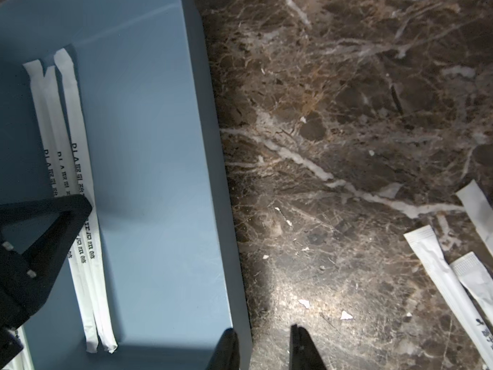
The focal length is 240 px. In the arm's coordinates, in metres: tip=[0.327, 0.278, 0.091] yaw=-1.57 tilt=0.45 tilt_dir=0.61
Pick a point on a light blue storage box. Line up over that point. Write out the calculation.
Light blue storage box: at (128, 30)
Going straight down, the gripper lands at: (292, 265)
Offset right in the image ≈ -0.121 m
Offset up in the image ≈ 0.158 m
Image right, in the arm's axes = (cos(yaw), sin(yaw)) = (cos(-1.57), sin(-1.57)) = (0.001, -1.000)
Image up, in the arm's axes = (-sin(yaw), cos(yaw)) = (1.000, 0.001)
Move = offset right * image right + offset up * image up = -0.121 * (0.001, -1.000) + 0.158 * (1.000, 0.001) = (0.158, 0.121) m
Target = tip + move = (0.327, 0.278) + (0.158, 0.121) = (0.485, 0.399) m
Length of the move = sqrt(0.158^2 + 0.121^2) = 0.199 m
Already lined up (within 0.02 m)? 0.199 >= 0.02, so no
